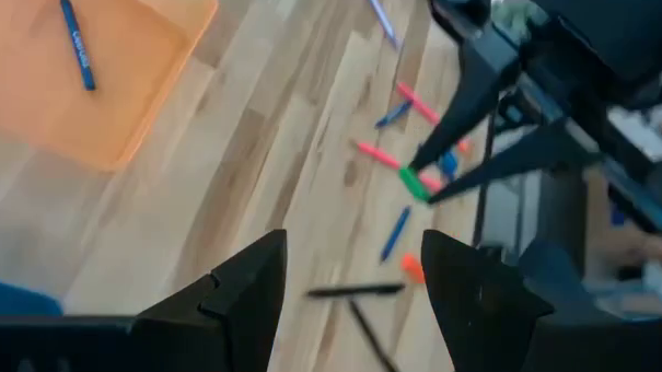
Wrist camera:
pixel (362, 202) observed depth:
18 in
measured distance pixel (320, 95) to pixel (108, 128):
9 in
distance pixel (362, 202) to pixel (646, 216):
12 in
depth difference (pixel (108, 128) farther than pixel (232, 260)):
9 in
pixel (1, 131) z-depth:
11 in
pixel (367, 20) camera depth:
21 in
